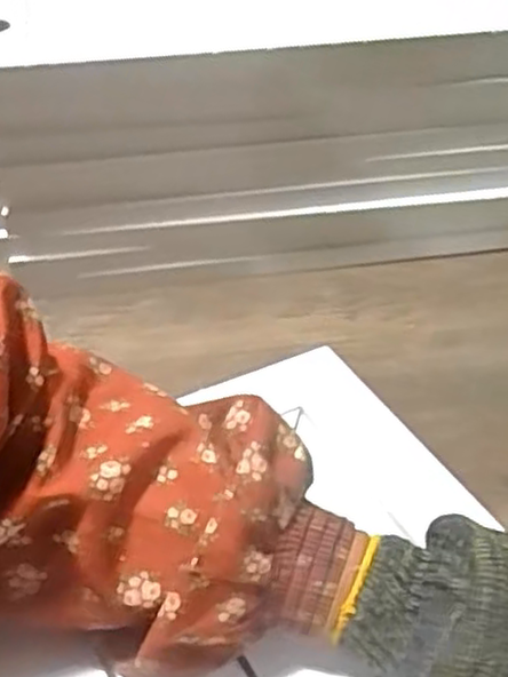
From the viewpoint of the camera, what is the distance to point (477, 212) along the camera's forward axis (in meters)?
0.581

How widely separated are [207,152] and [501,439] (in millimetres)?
252

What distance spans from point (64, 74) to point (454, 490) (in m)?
0.316

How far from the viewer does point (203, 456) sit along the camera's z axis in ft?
1.036

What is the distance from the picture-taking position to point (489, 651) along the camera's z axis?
284mm

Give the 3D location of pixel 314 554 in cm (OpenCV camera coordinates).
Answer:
(2.3, 8.2, 31.3)

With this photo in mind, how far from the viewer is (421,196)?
22.49 inches

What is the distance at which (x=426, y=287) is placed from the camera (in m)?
0.565

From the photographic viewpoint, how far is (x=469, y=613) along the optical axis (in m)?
0.291

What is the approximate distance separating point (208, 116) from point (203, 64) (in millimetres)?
31

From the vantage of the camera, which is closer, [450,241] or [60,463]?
[60,463]

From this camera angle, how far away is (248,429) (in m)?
0.335

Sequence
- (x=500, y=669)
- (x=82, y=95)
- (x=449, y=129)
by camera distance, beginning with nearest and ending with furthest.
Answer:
(x=500, y=669) → (x=82, y=95) → (x=449, y=129)

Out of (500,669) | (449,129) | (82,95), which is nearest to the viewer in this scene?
(500,669)

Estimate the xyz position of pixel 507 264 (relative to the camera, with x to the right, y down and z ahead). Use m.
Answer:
(0.183, -0.053, 0.589)

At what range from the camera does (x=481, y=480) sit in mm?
423

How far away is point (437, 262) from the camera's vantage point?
0.592m

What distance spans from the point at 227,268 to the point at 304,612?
298mm

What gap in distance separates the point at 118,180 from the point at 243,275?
0.104 metres

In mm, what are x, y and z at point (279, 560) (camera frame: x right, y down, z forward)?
(10, 84, 309)

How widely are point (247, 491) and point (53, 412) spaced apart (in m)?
0.078

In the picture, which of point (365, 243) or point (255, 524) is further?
point (365, 243)
